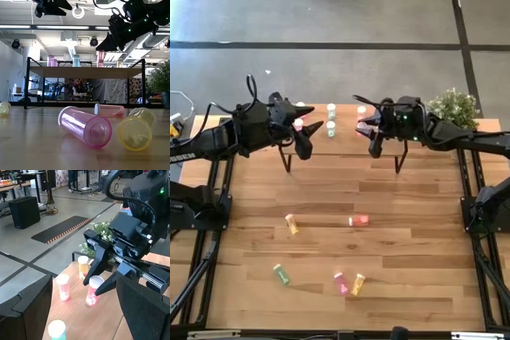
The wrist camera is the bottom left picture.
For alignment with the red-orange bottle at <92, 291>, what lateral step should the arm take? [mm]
23mm right
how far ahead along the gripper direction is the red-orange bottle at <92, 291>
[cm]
13.9cm
